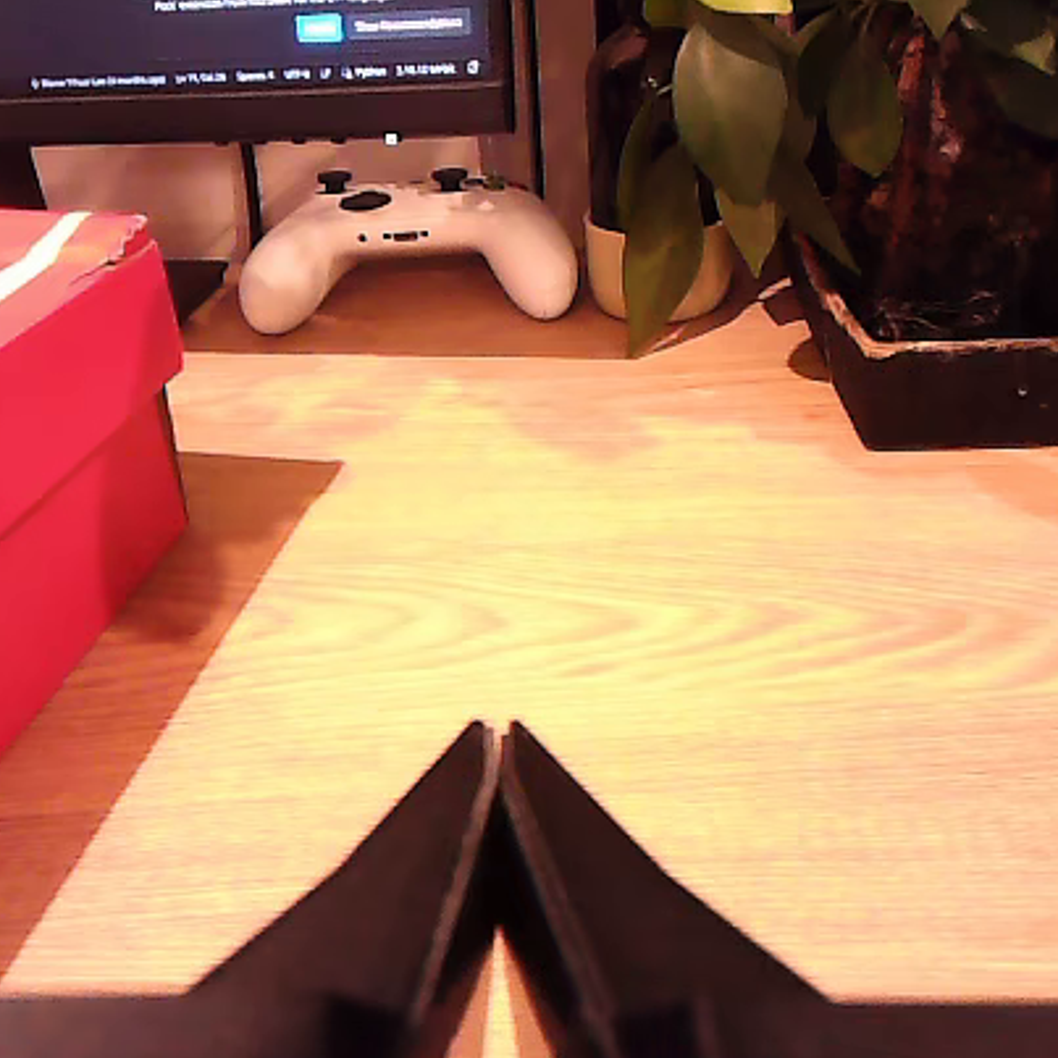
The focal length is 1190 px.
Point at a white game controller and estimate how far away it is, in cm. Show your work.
Location: (342, 229)
Opposite edges: (251, 254), (565, 238)
Apparent size = √((565 − 251)² + (254 − 238)²) = 314 px
Actual size ≈ 14.6 cm
Distance = focal length × actual size ÷ apparent size = 1190 × 14.6 ÷ 314 = 55.3 cm
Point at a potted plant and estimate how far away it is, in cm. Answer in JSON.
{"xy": [862, 103], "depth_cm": 40.4}
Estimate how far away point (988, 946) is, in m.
0.254
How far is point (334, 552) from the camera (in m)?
0.402
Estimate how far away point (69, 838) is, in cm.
30.1
